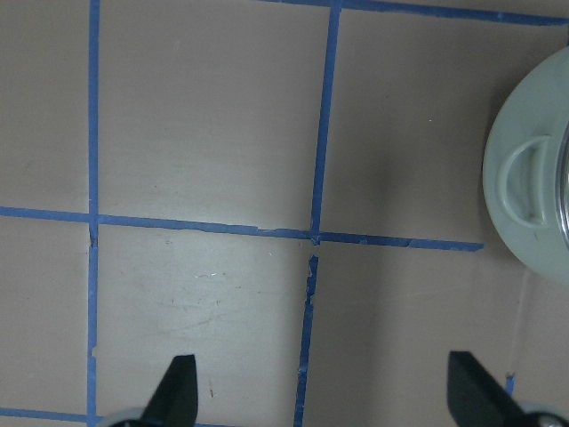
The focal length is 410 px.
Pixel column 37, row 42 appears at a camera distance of 0.412 m.
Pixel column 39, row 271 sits 0.449 m from the camera.
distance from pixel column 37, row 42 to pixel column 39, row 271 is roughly 0.239 m
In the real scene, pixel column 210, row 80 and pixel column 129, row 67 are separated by 0.082 m, point to point.
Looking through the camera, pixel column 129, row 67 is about 0.416 m away.
